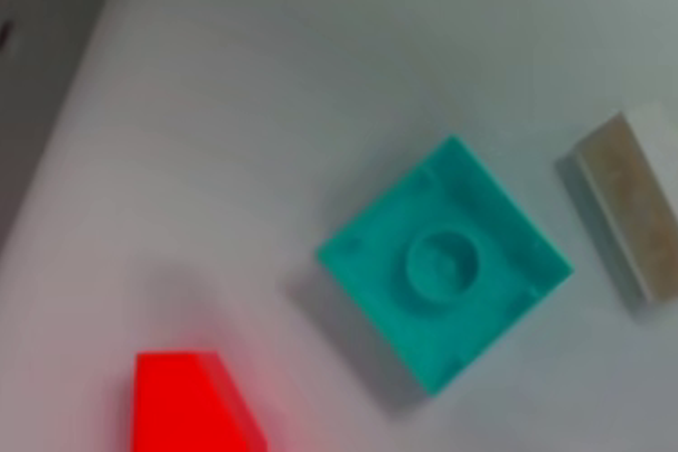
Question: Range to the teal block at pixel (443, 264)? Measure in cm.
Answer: It's roughly 18.9 cm from the lens.

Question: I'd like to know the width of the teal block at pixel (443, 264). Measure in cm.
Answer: Best guess: 3.1 cm.

